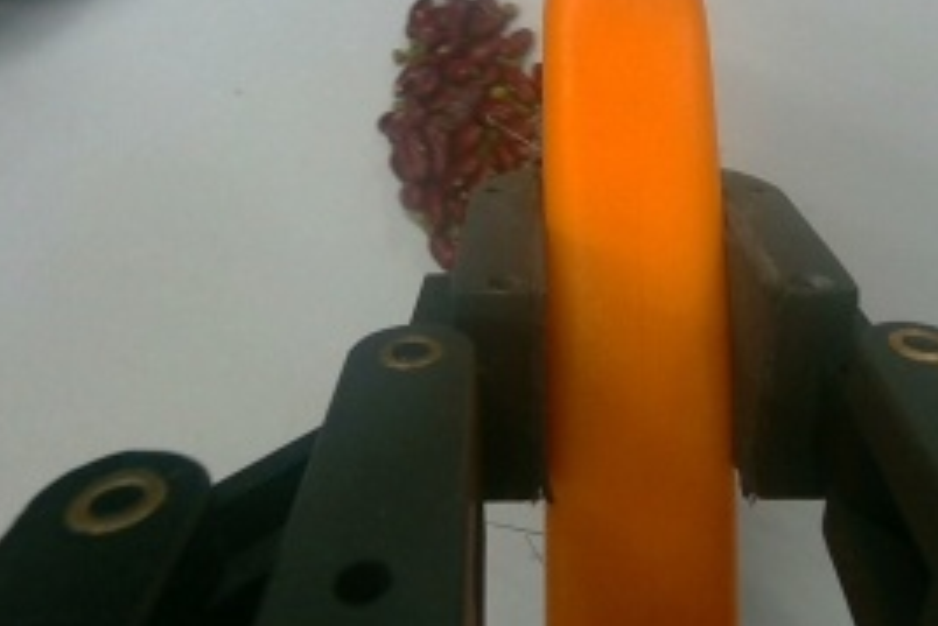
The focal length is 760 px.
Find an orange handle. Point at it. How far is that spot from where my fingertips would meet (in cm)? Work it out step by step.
Where the fingertips would meet: pixel (626, 285), depth ≈ 11.2 cm
Orange handle: pixel (642, 512), depth ≈ 8.3 cm
Forward = object depth - fingertip depth = 8.3 - 11.2 = -2.9 cm
Right of the fingertips ≈ 0.0 cm
Down from the fingertips ≈ 2.3 cm
Distance = √(forward² + right² + down²) = √((-2.9)² + 0.0² + 2.3²) = 3.7 cm
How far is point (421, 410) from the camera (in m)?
0.06
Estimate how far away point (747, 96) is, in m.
0.21
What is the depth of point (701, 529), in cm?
8.4
